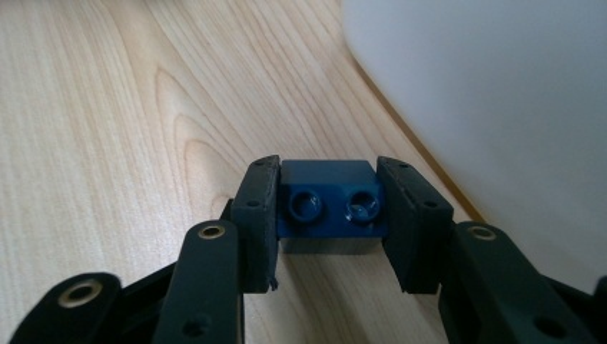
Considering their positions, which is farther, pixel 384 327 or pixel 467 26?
pixel 384 327

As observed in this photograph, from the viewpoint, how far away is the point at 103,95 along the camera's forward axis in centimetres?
14.7

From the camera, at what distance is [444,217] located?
0.240 ft

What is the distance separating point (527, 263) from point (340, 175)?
0.170 feet

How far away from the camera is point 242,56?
0.512 ft

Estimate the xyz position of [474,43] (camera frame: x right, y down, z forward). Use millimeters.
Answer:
(44, -33, 78)

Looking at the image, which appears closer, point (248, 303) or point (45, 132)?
point (248, 303)

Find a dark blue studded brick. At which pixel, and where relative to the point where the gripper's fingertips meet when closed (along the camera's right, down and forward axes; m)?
[329, 208], offset (-0.001, 0.002, -0.020)

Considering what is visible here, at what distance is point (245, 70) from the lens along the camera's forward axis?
15.2 centimetres

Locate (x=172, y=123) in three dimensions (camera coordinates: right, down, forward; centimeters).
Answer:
(-5.8, -2.2, 14.0)

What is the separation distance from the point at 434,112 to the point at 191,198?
0.318 feet

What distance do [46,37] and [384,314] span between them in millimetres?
210

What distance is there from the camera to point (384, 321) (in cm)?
10.6

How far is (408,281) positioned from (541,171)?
44 mm

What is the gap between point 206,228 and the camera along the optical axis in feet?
0.239

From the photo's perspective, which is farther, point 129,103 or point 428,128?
point 129,103

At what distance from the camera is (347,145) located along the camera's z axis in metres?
0.134

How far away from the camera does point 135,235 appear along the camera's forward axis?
11.9cm
